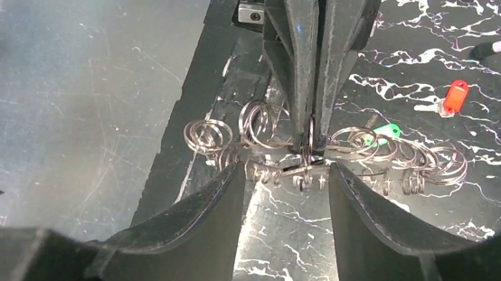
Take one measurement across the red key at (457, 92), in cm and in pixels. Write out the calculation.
Physical span ~ 5.1 cm
Edges: (448, 113), (463, 80)
Span in pixels = sqrt((463 - 448)**2 + (113 - 80)**2) = 36 px
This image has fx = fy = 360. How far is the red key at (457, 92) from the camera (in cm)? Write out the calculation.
Distance = focal length * physical span / span in pixels = 360 * 5.1 / 36 = 51.0 cm
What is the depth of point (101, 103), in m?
0.53
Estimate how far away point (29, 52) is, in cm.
56.0
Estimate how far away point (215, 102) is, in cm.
51.4
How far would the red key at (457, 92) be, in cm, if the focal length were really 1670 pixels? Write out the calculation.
Distance = focal length * physical span / span in pixels = 1670 * 5.1 / 36 = 236.6 cm
